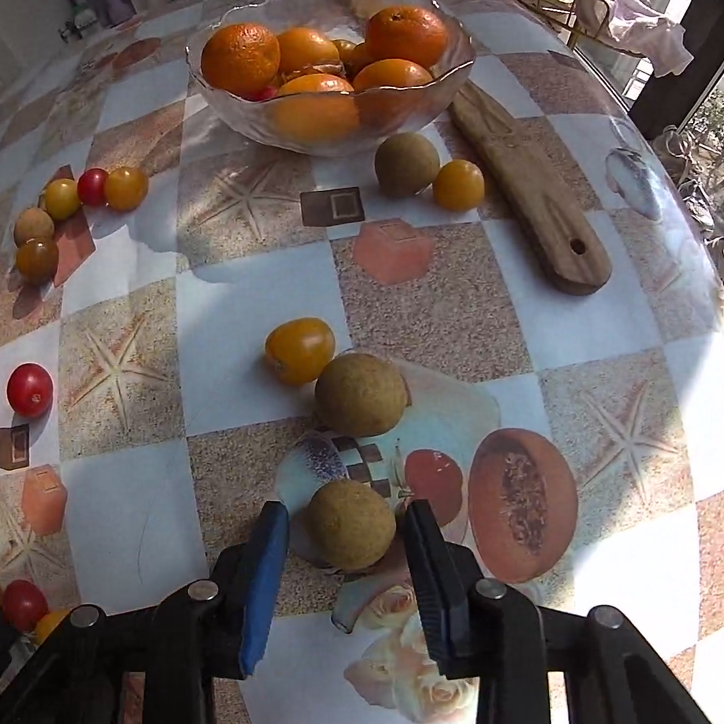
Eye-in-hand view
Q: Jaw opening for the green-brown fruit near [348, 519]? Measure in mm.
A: 24
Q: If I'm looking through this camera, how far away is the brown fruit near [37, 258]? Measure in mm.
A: 138
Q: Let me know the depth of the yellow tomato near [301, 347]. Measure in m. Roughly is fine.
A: 0.12
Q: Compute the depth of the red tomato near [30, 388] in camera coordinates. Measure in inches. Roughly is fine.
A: 5
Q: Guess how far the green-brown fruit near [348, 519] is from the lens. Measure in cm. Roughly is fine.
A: 11
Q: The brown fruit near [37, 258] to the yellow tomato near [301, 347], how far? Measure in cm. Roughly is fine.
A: 14
